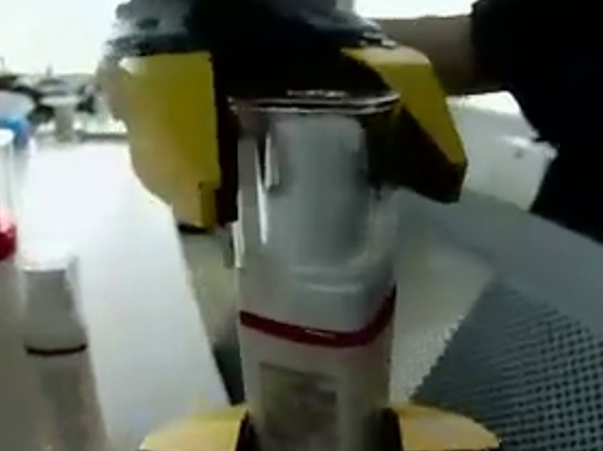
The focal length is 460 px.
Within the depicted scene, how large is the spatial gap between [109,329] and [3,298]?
0.194m

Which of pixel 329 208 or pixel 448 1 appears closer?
pixel 329 208

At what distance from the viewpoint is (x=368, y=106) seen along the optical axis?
0.251 ft

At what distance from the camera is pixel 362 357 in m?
0.086

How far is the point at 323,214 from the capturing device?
3.08 inches

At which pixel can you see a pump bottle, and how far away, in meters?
(314, 331), 0.084 meters

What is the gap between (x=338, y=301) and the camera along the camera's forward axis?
3.22 inches

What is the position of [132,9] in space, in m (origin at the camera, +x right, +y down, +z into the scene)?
(-0.059, -0.075, 0.139)

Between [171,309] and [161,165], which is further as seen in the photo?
[171,309]

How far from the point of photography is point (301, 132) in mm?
75

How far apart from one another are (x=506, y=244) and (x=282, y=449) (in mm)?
158

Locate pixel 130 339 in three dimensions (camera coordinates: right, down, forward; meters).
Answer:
(-0.124, 0.084, 0.312)

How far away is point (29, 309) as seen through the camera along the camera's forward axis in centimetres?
14.9

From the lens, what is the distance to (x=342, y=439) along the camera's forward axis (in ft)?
0.301

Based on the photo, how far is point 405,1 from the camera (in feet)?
8.469

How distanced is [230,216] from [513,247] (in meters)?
0.176

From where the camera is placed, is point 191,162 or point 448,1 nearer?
point 191,162

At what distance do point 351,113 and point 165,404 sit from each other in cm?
24.1

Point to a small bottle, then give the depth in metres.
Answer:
[65, 374], 0.168 metres
